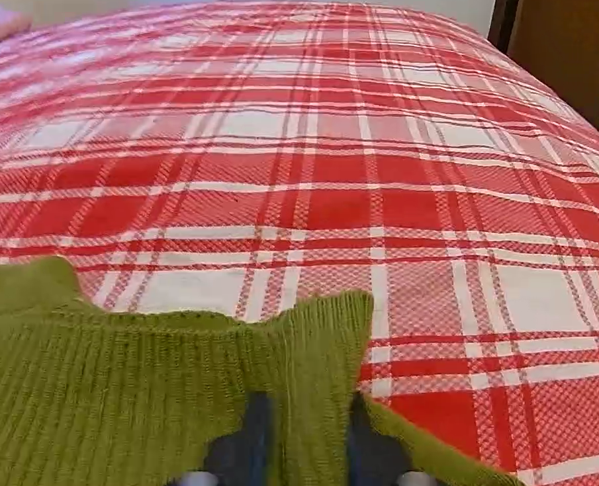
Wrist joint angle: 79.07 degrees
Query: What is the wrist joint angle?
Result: 79.07 degrees
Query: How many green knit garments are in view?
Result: There is one green knit garment.
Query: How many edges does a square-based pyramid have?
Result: Eight edges
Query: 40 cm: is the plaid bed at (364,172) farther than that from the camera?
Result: No.
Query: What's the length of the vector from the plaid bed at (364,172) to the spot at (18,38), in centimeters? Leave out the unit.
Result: 121.4
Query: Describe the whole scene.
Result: A green ribbed knit garment lies on a surface covered with red and white plaid fabric, which looks like a bed. The dark, blurry tips of a gripper are at the bottom of the view, over the garment. A pale wall and something dark brown can be seen at the top right.
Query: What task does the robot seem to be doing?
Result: Handling or folding a garment
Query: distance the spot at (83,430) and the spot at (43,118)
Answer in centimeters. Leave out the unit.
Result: 31.0
